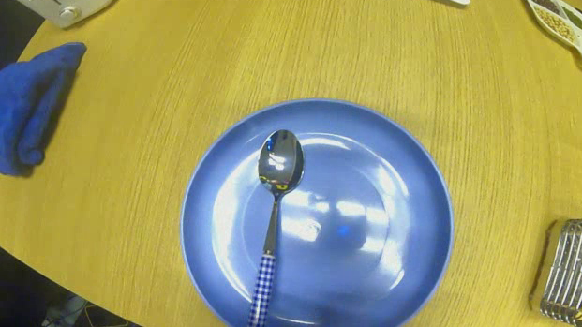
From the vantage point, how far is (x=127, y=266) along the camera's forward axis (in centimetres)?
24.4

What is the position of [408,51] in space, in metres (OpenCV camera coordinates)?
(0.117, -0.135, 0.278)

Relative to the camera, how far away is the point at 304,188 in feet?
0.77

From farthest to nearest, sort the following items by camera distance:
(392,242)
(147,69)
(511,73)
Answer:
(147,69) > (511,73) > (392,242)

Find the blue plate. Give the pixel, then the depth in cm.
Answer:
[382, 175], 23.0 cm

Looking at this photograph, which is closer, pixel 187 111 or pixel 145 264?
pixel 145 264

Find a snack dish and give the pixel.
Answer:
(565, 21)

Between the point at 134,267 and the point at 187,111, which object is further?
the point at 187,111

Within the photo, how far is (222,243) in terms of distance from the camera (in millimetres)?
225

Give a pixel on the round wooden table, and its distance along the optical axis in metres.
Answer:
(120, 194), 0.269 metres

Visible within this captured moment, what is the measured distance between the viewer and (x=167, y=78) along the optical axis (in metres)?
0.30

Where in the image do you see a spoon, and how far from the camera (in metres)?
(270,241), 0.218 metres

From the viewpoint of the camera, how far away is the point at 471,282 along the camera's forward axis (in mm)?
202

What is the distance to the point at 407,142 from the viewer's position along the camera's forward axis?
22.1 centimetres

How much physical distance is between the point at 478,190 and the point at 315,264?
0.16 meters

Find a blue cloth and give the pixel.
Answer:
(21, 110)

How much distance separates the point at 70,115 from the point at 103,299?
0.860ft

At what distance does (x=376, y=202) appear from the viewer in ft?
0.74

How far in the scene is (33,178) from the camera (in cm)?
30.4

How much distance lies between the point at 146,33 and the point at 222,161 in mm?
259

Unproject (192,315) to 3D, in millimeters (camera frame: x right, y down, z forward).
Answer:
(-84, 146, 221)

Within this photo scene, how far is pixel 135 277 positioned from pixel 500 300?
1.090 feet
